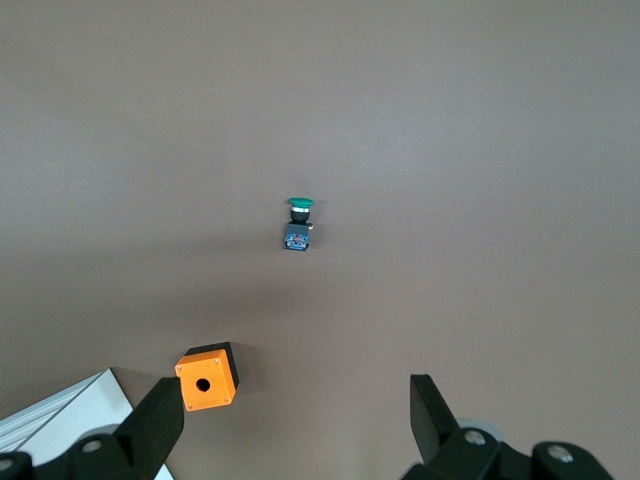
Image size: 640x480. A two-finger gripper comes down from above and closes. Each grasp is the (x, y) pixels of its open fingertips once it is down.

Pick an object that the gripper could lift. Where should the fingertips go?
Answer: [[282, 221], [319, 226]]

